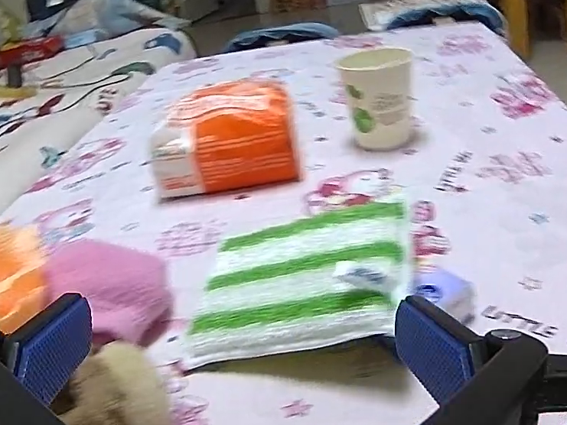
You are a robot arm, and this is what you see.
A robot reported the orange tissue pack as the less distant object compared with the pink knit. Was that report accurate?
no
Between the paper cup and the image centre, which has the larger pixel x-coordinate, the object or the centre?
the object
Which way should the pink knit slide to get closer to the centre of the photo, left or right?
right
If a depth image from this camera shows near things brighter, would the paper cup appear darker than the pink knit?
yes
